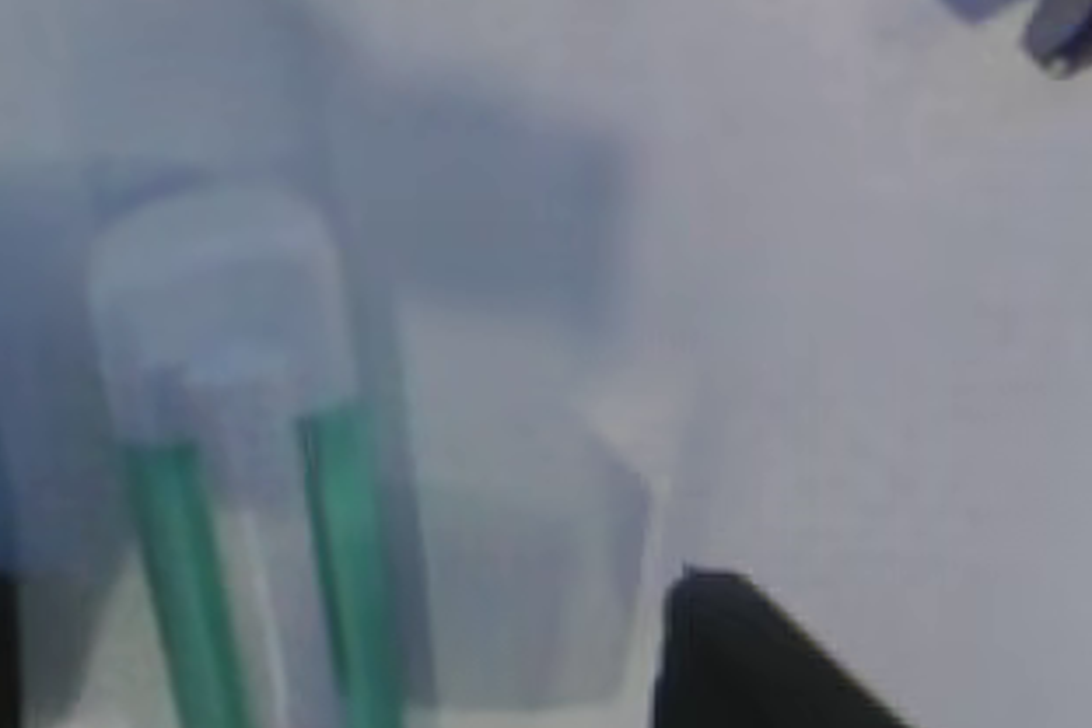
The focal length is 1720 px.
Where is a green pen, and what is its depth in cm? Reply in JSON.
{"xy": [222, 320], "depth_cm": 10.2}
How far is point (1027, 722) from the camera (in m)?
0.136
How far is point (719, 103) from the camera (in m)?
0.109
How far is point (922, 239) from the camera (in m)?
0.116
